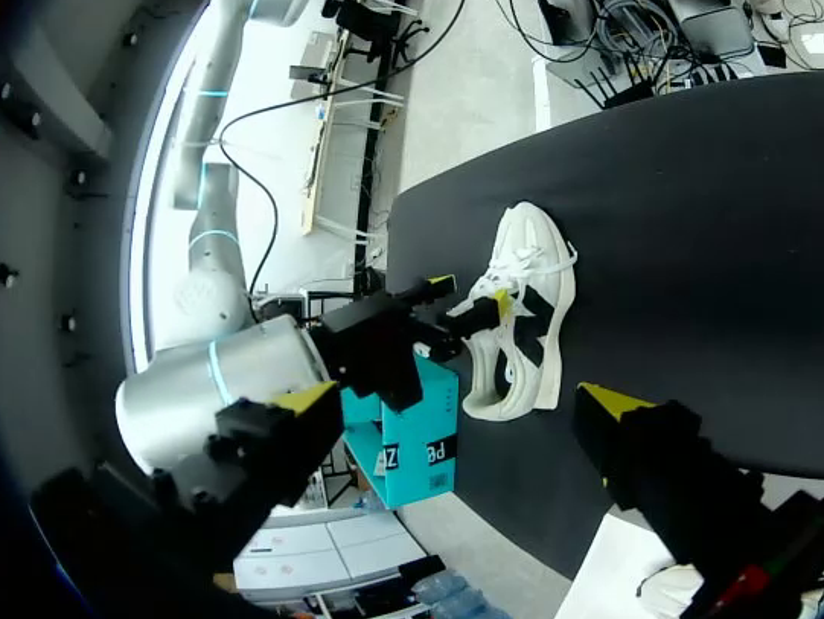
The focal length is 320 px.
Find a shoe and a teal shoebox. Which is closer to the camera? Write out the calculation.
Shoe: at (529, 276), depth ≈ 37.7 cm
Teal shoebox: at (404, 450), depth ≈ 52.6 cm
Comparison: 37.7 < 52.6
Answer: shoe
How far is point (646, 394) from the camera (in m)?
0.293
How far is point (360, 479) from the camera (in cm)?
281.5
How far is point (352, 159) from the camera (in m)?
3.341
